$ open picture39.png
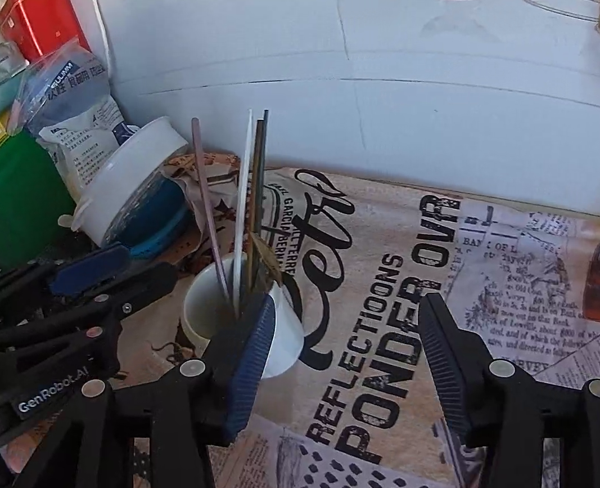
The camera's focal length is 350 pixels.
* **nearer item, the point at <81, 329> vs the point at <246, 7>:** The point at <81, 329>.
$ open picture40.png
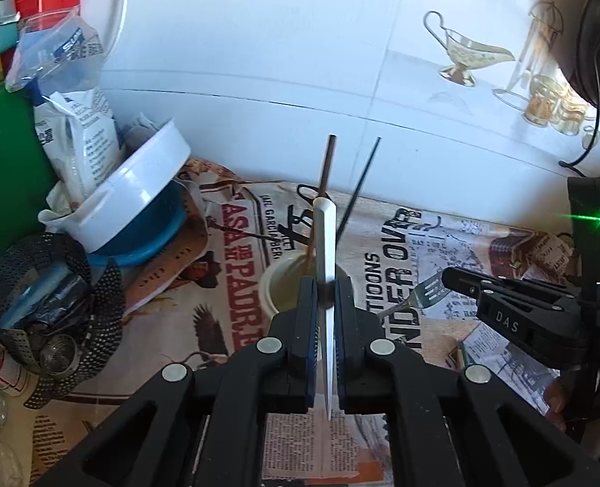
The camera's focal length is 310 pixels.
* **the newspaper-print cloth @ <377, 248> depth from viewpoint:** 45.2 centimeters.
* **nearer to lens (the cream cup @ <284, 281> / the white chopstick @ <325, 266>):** The white chopstick.
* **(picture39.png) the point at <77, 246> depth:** 42.7 centimeters.
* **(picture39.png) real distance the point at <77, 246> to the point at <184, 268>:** 16.9 centimeters.
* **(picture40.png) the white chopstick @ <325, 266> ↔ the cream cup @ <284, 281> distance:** 18.6 centimeters.
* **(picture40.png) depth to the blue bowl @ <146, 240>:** 33.2 centimeters.
